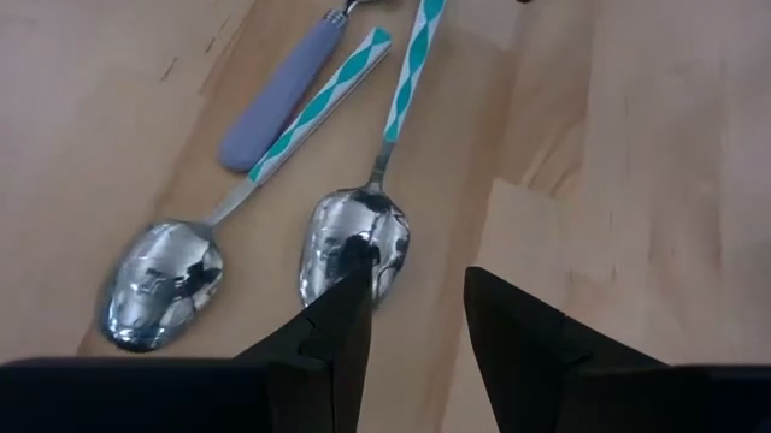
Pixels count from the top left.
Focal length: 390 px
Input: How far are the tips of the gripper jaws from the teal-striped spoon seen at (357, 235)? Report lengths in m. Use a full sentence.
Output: The teal-striped spoon seen at (357, 235) is located 0.05 m from the end effector's fingertips.
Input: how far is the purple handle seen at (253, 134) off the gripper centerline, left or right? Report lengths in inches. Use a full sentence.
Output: The side offset from the fingertips to the purple handle seen at (253, 134) works out to 3 in to the left.
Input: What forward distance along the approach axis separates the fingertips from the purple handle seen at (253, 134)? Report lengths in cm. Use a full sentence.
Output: The approach-axis offset between the TCP and the purple handle seen at (253, 134) is 7 cm.
